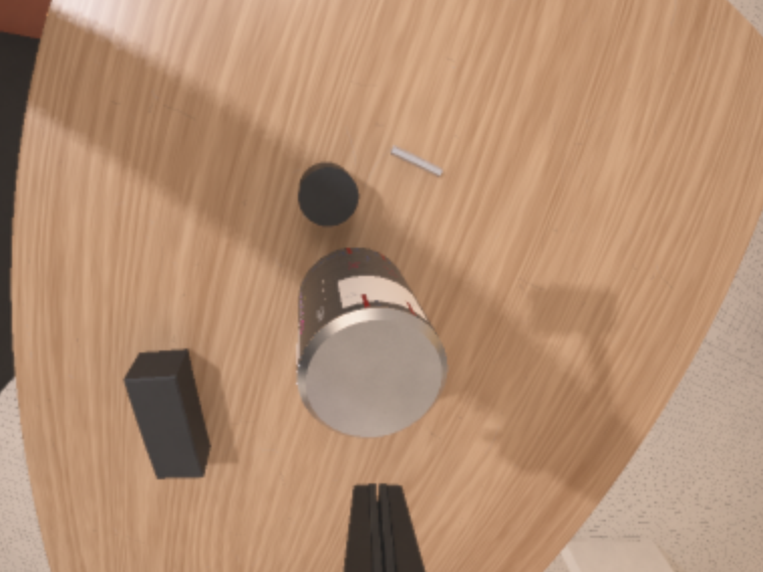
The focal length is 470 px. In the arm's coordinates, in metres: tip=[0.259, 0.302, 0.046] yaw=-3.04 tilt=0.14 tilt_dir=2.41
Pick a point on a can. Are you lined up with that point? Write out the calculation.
Can: pixel (365, 347)
Where the gripper would land: (351, 364)
Gap right in the picture ≈ 0.007 m
Gap up in the picture ≈ 0.009 m
Picture right, in the arm's axes = (cos(yaw), sin(yaw)) = (cos(-3.04), sin(-3.04)) = (-0.995, -0.101)
Picture up, in the arm's axes = (-sin(yaw), cos(yaw)) = (0.101, -0.995)
Move = gap right × picture right + gap up × picture up = 0.007 × (-0.995, -0.101) + 0.009 × (0.101, -0.995) = (-0.006, -0.010) m
New position = tip + move = (0.259, 0.302) + (-0.006, -0.010) = (0.253, 0.292) m
Distance to move = √((-0.006)² + (-0.010)²) = 0.012 m
Lined up (within 0.02 m)? 0.012 < 0.02, so yes
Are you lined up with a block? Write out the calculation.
Block: pixel (170, 413)
Where the gripper would land: (351, 364)
Gap right in the picture ≈ -0.116 m
Gap up in the picture ≈ -0.075 m
Picture right, in the arm's axes = (cos(yaw), sin(yaw)) = (cos(-3.04), sin(-3.04)) = (-0.995, -0.101)
Picture up, in the arm's axes = (-sin(yaw), cos(yaw)) = (0.101, -0.995)
Move = gap right × picture right + gap up × picture up = -0.116 × (-0.995, -0.101) + (-0.075) × (0.101, -0.995) = (0.108, 0.086) m
New position = tip + move = (0.259, 0.302) + (0.108, 0.086) = (0.367, 0.388) m
Distance to move = √(0.108² + 0.086²) = 0.138 m
Lined up (within 0.02 m)? 0.138 ≥ 0.02, so no
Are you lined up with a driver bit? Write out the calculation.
Driver bit: pixel (415, 160)
Where the gripper would land: (351, 364)
Gap right in the picture ≈ 0.048 m
Gap up in the picture ≈ 0.086 m
Picture right, in the arm's axes = (cos(yaw), sin(yaw)) = (cos(-3.04), sin(-3.04)) = (-0.995, -0.101)
Picture up, in the arm's axes = (-sin(yaw), cos(yaw)) = (0.101, -0.995)
Move = gap right × picture right + gap up × picture up = 0.048 × (-0.995, -0.101) + 0.086 × (0.101, -0.995) = (-0.039, -0.090) m
New position = tip + move = (0.259, 0.302) + (-0.039, -0.090) = (0.220, 0.212) m
Distance to move = √((-0.039)² + (-0.090)²) = 0.098 m
Lined up (within 0.02 m)? 0.098 ≥ 0.02, so no
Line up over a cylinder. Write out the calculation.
Cylinder: pixel (327, 194)
Where the gripper would land: (351, 364)
Gap right in the picture ≈ -0.008 m
Gap up in the picture ≈ 0.067 m
Picture right, in the arm's axes = (cos(yaw), sin(yaw)) = (cos(-3.04), sin(-3.04)) = (-0.995, -0.101)
Picture up, in the arm's axes = (-sin(yaw), cos(yaw)) = (0.101, -0.995)
Move = gap right × picture right + gap up × picture up = -0.008 × (-0.995, -0.101) + 0.067 × (0.101, -0.995) = (0.015, -0.066) m
New position = tip + move = (0.259, 0.302) + (0.015, -0.066) = (0.274, 0.236) m
Distance to move = √(0.015² + (-0.066)²) = 0.068 m
Lined up to begin with (within 0.02 m)? 0.068 ≥ 0.02, so no
